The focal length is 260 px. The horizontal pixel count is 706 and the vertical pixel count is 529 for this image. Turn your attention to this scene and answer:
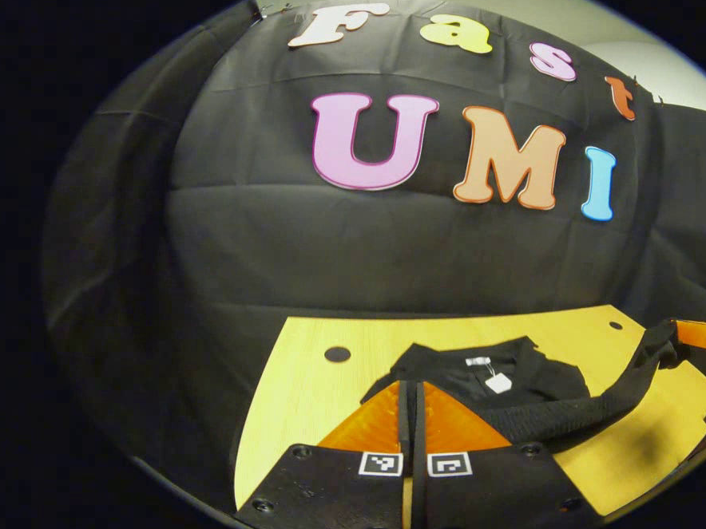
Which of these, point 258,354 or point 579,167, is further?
point 258,354

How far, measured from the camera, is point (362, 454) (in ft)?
0.208

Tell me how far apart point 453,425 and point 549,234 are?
717 mm

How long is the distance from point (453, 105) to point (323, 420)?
0.770 meters

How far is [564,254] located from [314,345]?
0.740 metres

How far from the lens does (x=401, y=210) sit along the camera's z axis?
58.5 centimetres

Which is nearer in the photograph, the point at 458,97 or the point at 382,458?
the point at 382,458

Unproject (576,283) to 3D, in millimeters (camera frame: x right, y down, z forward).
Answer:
(714, 68, 584)

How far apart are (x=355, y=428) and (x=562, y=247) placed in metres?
0.785

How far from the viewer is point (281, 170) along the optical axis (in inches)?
22.53

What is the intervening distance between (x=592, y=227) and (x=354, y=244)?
0.732m

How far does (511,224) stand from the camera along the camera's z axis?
1.848 feet

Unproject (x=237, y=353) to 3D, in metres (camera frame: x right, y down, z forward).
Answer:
(-0.412, 0.327, 0.756)

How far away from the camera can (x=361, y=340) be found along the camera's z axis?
49.2cm

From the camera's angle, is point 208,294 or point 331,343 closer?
point 331,343

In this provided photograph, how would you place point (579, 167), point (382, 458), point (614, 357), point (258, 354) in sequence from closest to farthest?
point (382, 458), point (614, 357), point (579, 167), point (258, 354)

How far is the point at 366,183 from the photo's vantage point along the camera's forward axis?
571mm

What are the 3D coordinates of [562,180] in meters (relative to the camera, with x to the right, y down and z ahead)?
(0.564, -0.283, 0.490)

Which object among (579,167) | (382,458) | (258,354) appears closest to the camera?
(382,458)

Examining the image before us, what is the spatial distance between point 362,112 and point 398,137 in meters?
0.116

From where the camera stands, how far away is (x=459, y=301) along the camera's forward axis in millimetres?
662

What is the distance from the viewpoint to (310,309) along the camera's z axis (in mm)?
687

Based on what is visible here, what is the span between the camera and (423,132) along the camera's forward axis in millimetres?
511
